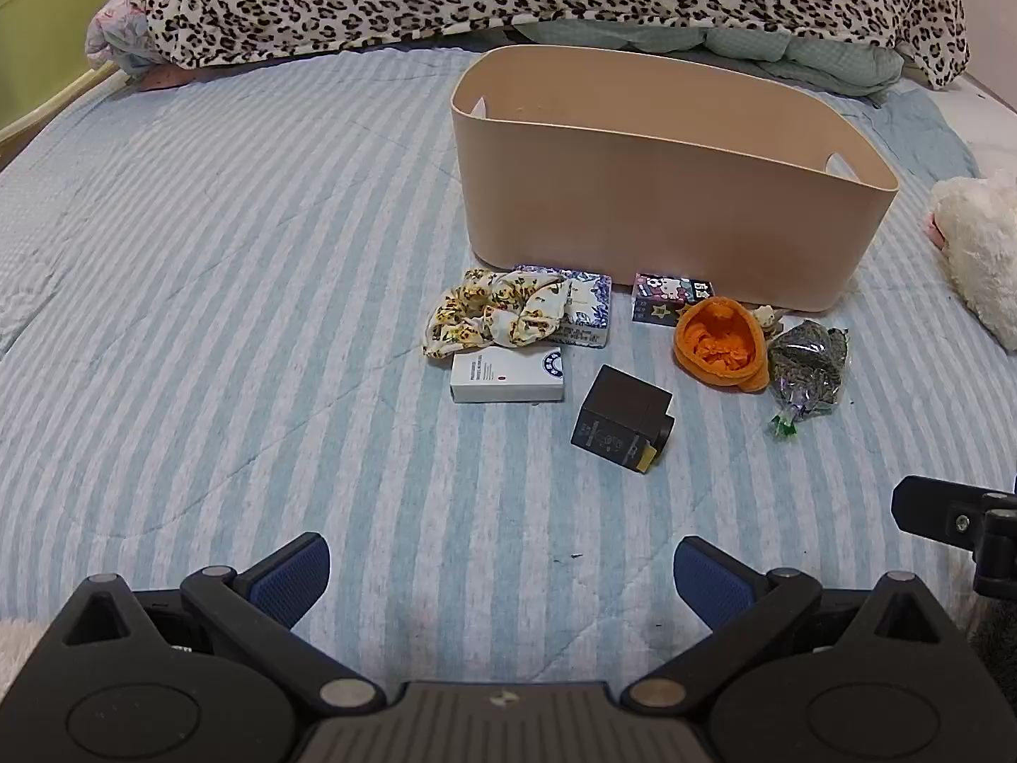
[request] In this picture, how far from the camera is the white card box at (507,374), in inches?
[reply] 11.0 in
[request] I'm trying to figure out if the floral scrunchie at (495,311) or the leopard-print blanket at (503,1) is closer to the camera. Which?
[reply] The floral scrunchie
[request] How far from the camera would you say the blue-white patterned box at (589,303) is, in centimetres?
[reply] 30.3 cm
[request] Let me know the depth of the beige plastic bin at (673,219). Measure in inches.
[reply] 11.1 in
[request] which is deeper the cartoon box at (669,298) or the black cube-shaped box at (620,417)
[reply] The cartoon box
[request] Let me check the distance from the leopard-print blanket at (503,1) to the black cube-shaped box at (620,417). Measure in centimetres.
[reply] 66.8 cm
